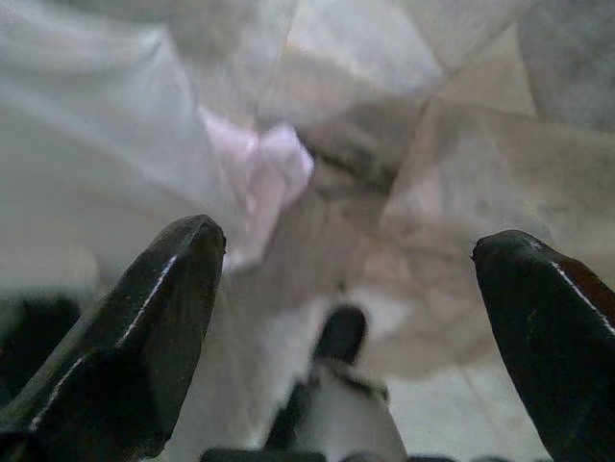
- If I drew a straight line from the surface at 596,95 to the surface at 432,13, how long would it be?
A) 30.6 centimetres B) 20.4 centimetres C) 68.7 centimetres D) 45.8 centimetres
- A)
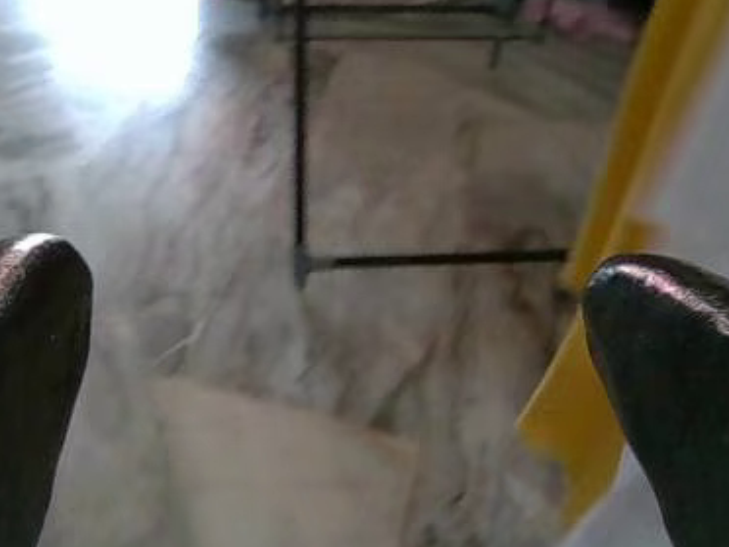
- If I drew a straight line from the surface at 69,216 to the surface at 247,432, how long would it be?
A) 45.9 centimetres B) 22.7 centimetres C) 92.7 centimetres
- A)
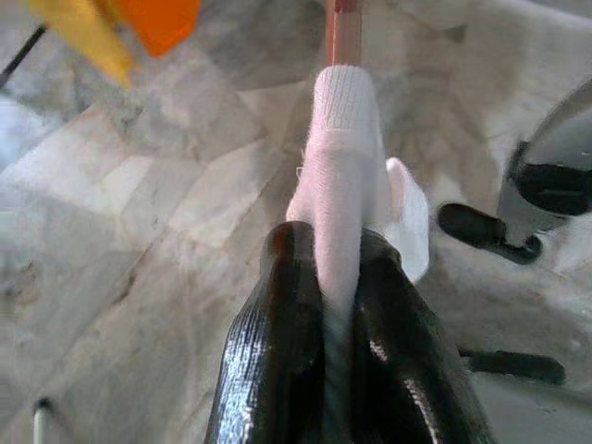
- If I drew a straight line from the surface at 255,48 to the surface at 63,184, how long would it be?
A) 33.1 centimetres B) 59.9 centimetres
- B)
